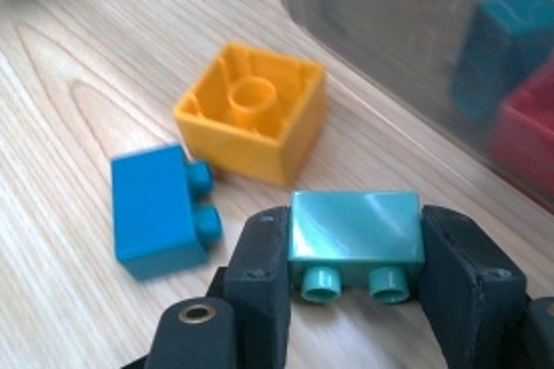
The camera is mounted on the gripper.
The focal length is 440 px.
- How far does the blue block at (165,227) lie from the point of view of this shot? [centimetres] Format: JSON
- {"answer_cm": 10.5}
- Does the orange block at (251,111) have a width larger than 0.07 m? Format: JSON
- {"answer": false}
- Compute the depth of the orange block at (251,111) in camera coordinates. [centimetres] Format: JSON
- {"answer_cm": 11.6}
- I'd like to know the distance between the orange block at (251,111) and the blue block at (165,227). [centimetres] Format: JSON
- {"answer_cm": 3.8}
